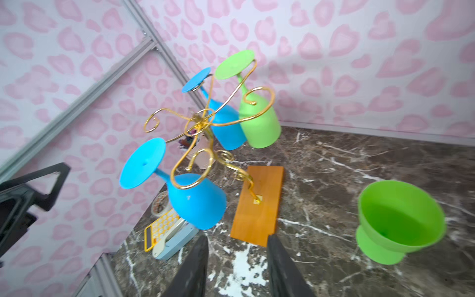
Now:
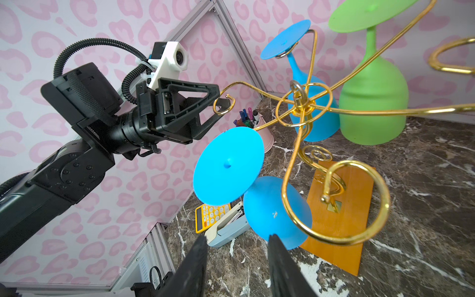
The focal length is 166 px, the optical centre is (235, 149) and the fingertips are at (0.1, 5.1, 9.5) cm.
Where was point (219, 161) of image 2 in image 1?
[139, 162]
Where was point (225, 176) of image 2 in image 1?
[142, 171]
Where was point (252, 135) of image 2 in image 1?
[163, 141]
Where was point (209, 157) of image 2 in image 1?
[132, 161]
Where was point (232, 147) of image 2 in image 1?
[150, 152]
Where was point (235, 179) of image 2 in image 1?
[150, 170]
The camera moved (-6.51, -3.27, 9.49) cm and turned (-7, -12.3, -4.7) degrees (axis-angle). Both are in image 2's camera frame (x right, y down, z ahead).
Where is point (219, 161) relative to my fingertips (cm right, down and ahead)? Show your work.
Same point in image 1: (139, 162)
Lens distortion: small
Corrected for the turn = (139, 162) rotated by (7, 12.3, 4.7) degrees = (182, 136)
Shift in x = 182 - 219 = -37 px
Pixels from centre = 182 - 235 = -53 px
Depth = (focal length × move right - pixels from centre × move ahead) / shift = (166 × (-6.51) - (-53) × 9.49) / (-37) = (-1080.66 - (-502.97)) / (-37) = -577.69 / (-37) = 15.6 cm
Right of the camera = (x - centre x) × depth / focal length = (219 - 235) × 15.6 / 166 = -1.5 cm
Down from the camera = (y - centre y) × depth / focal length = (161 - 149) × 15.6 / 166 = 1.1 cm
Offset = (right, down, depth) - fingertips = (-1.5, 1.1, 15.6) - (0.1, 5.1, 9.5) = (-1.6, -4.0, 6.1) cm
Would the fingertips close on that exact spot? no
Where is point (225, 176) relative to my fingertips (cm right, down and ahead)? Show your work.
Same point in image 1: (142, 171)
Lens distortion: small
Corrected for the turn = (142, 171) rotated by (7, 12.3, 4.7) degrees = (184, 144)
Shift in x = 184 - 225 = -41 px
Pixels from centre = 184 - 235 = -51 px
Depth = (focal length × move right - pixels from centre × move ahead) / shift = (166 × (-6.51) - (-51) × 9.49) / (-41) = (-1080.66 - (-483.99)) / (-41) = -596.67 / (-41) = 14.6 cm
Right of the camera ≈ -0.8 cm
Down from the camera ≈ 2.2 cm
Offset = (right, down, depth) - fingertips = (-0.8, 2.2, 14.6) - (0.1, 5.1, 9.5) = (-0.9, -2.9, 5.1) cm
Would the fingertips close on that exact spot? no
